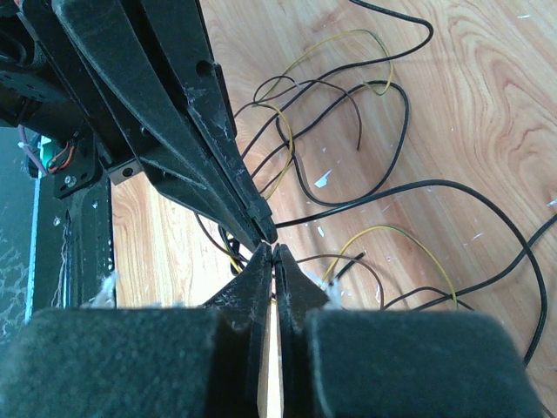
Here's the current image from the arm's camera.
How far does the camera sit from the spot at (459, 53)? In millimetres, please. 261 mm
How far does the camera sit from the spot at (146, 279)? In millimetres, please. 320 mm
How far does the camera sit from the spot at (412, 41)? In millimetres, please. 282 mm
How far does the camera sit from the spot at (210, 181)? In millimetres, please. 148 mm
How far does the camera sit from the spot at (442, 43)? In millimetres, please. 270 mm
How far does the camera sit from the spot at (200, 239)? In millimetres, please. 308 mm
